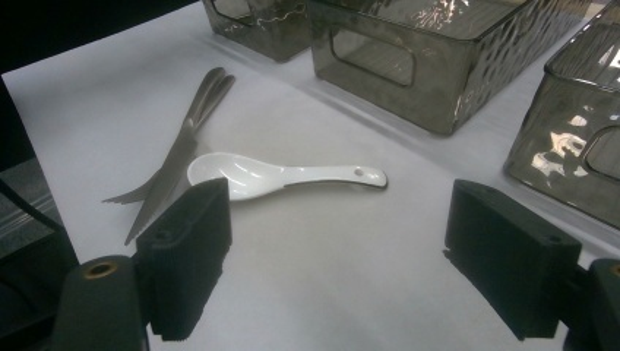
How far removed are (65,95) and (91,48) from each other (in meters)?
0.112

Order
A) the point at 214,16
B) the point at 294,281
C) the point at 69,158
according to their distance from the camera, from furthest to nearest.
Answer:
the point at 214,16 > the point at 69,158 > the point at 294,281

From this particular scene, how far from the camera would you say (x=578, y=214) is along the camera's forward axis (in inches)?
7.36

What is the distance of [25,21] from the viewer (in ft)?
2.476

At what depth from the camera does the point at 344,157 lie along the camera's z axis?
242 mm

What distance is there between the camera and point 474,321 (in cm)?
15.8

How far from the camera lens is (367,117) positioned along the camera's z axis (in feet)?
0.881

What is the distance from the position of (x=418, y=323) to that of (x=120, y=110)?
33.0 cm

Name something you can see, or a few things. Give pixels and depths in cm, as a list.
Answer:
- white spoon (269, 174): 23.1 cm

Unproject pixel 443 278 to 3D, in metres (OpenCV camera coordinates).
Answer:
(0.074, 0.056, 0.174)

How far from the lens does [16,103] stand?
0.359 m

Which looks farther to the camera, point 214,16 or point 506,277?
point 214,16

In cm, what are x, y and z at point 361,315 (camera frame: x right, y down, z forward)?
(2.8, 7.3, 16.7)

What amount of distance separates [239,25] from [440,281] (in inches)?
13.07

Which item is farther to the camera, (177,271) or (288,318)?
(288,318)

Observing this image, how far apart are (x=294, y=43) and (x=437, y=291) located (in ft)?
0.915

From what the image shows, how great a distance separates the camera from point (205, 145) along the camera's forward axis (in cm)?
27.0

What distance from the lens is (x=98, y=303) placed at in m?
0.054
